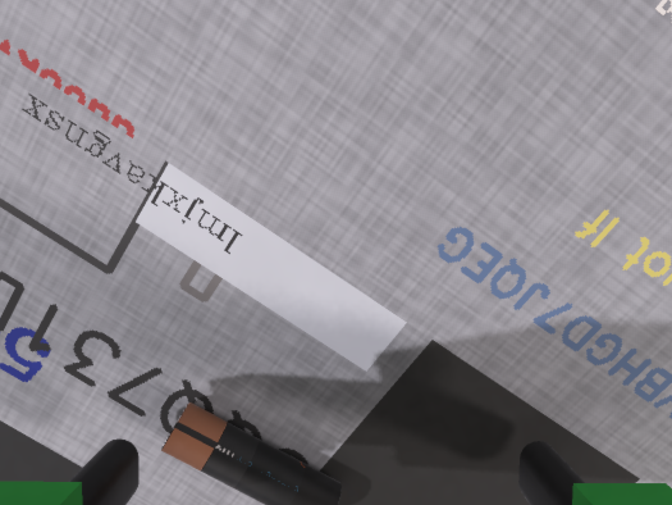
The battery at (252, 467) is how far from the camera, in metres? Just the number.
0.142
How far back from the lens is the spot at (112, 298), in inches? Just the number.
5.7
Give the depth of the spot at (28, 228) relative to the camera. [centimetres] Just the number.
14.0
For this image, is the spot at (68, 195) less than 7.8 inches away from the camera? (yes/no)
Yes
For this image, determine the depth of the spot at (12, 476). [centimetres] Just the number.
16.8
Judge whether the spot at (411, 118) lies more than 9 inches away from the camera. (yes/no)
No
